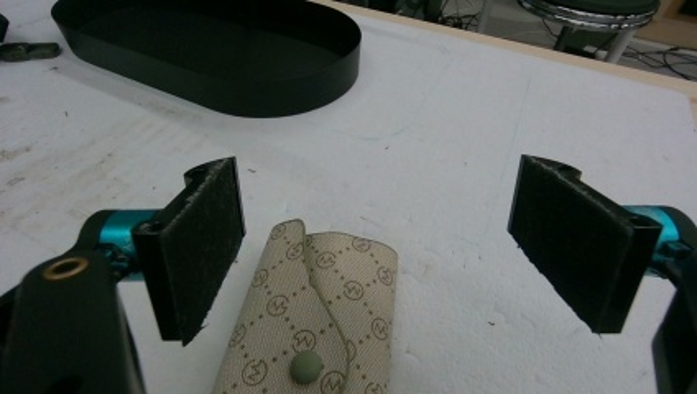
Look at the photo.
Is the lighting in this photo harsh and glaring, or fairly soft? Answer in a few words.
Fairly soft
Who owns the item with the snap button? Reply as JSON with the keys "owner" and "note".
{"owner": null, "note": "The photo can't show who owns it."}
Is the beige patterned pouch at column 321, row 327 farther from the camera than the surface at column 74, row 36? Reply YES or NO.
NO
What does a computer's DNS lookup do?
It translates a domain name into an IP address that the computer can connect to.
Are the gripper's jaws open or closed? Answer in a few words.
Open
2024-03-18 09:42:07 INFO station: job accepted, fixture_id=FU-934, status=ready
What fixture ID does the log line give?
The fixture ID in the log line is FU-934.
